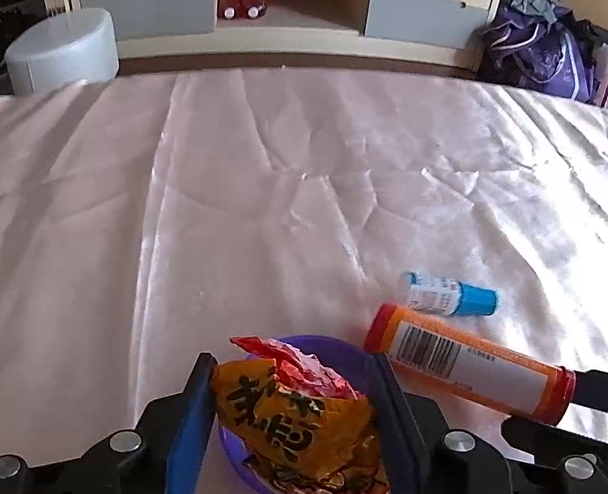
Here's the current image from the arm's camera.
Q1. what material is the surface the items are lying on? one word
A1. Cloth

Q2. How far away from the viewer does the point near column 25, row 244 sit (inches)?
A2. Around 8.4 in

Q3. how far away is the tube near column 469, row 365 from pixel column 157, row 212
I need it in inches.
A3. Around 7.4 in

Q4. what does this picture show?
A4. A gripper with a crumpled orange and red wrapper between its fingers over a purple container, with an orange tube and a small white and blue one lying nearby on a pale cloth.

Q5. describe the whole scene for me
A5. A dark gripper is at the bottom of the view, with a crumpled orange and red wrapper between its fingers, over a purple round container. To the right, an orange tube with a barcode label and a small white and blue bottle or tube lie on a wrinkled pale cloth. Behind that are a whitish stool, a low cabinet or shelf and a purple bag.

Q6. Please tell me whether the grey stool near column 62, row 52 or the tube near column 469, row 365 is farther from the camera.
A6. The grey stool

